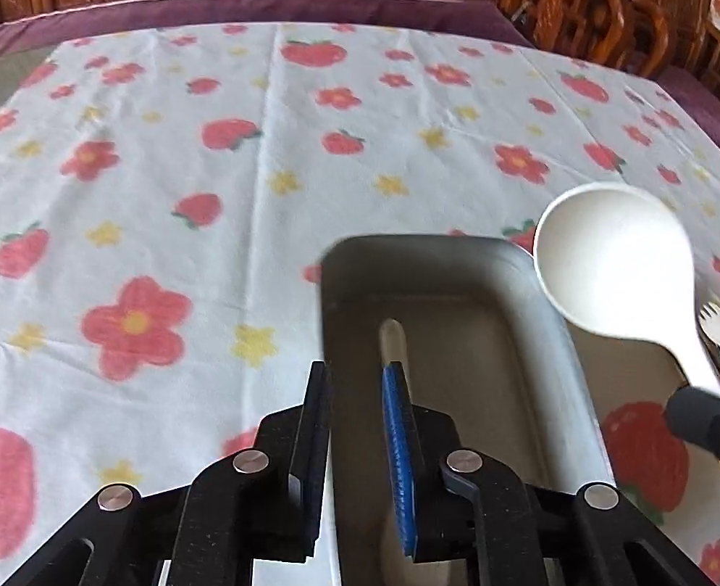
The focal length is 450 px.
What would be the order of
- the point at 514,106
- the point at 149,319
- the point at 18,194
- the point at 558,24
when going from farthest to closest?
the point at 558,24
the point at 514,106
the point at 18,194
the point at 149,319

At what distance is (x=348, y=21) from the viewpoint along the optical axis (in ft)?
2.702

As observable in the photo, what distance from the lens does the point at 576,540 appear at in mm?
63

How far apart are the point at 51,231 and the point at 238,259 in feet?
0.500

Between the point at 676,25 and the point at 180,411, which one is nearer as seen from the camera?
the point at 180,411

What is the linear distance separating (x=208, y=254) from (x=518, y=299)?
19.4cm

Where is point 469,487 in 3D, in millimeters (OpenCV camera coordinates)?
(20, 36, 74)

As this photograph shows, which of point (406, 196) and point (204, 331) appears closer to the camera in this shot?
point (204, 331)

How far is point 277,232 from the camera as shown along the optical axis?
0.293 meters

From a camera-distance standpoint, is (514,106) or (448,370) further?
(514,106)

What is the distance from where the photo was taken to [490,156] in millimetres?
378

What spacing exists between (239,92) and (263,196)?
163mm

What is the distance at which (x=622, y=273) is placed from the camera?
5.32 inches

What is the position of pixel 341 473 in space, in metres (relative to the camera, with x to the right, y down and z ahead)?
(-0.009, 0.088, 0.204)

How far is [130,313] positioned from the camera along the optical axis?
0.241m

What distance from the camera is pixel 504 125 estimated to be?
415 mm

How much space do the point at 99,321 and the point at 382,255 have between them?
6.79 inches

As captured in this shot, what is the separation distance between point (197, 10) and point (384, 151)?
0.803 meters

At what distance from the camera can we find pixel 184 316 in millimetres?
246

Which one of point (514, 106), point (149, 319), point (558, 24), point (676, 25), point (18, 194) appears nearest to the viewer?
point (149, 319)

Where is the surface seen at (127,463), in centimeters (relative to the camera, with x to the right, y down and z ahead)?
(-11.6, 8.7, 19.1)

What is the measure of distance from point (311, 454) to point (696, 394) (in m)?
0.123

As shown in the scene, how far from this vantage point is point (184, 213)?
0.962ft
